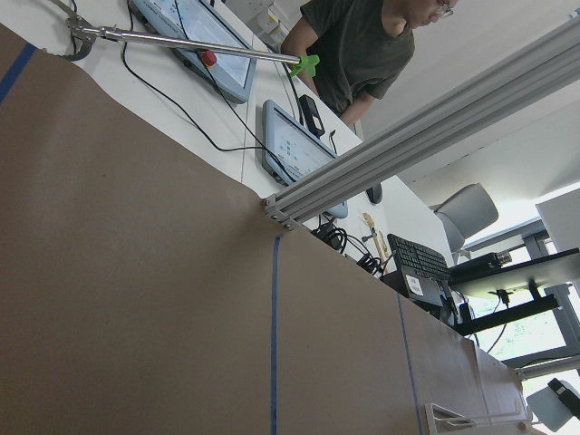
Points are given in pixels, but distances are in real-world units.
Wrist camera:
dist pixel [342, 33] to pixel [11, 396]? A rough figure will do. Close to 152 centimeters.
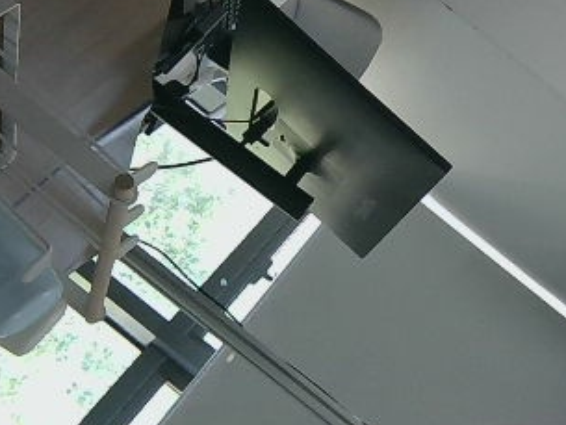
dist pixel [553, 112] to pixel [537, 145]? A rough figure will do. Close to 16 centimeters.
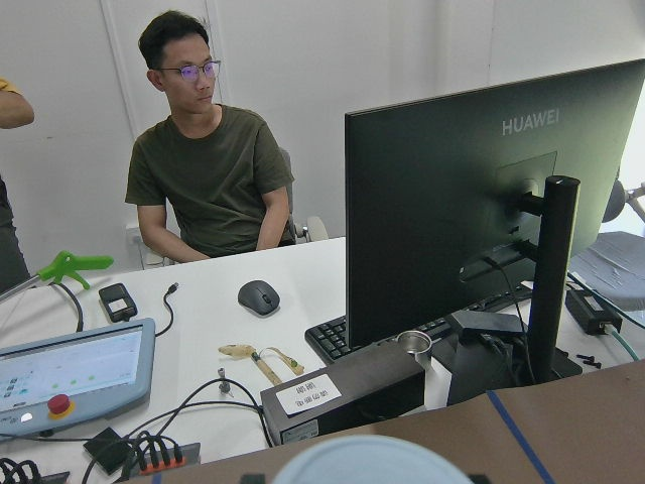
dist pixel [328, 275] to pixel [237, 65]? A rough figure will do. Close to 145 centimeters.
